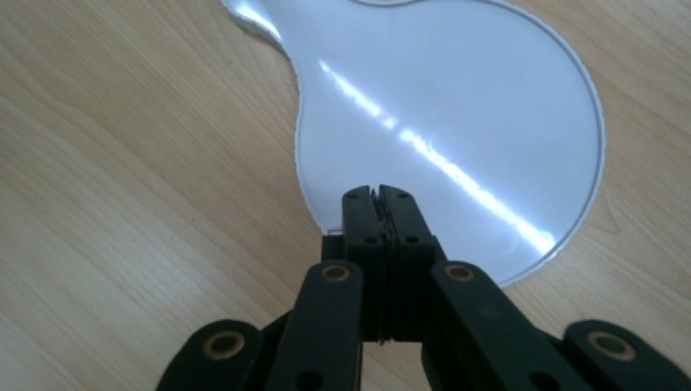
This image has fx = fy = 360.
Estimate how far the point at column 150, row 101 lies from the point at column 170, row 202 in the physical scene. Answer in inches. approximately 2.6 in
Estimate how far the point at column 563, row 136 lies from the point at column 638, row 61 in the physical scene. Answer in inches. approximately 2.5 in
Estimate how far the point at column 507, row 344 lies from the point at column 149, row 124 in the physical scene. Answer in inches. approximately 9.4 in
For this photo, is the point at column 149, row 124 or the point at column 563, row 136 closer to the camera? the point at column 563, row 136
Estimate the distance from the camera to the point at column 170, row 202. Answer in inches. approximately 8.8 in
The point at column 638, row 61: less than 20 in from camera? yes
